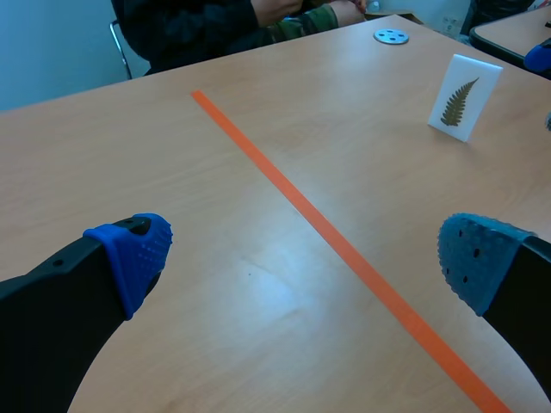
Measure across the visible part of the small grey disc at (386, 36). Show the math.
True size ≈ 7.1 cm
Edges: (374, 36), (408, 36)
Size in pixels = 408 - 374 = 34 px
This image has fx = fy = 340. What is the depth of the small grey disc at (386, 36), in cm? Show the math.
Distance = focal length · true size / size in pixels = 340 · 7.1 / 34 = 71.0 cm
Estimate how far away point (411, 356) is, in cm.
28.3
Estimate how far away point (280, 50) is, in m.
0.641
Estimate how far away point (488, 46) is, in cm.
72.7
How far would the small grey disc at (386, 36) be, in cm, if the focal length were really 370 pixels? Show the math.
Distance = focal length · true size / size in pixels = 370 · 7.1 / 34 = 77.3 cm
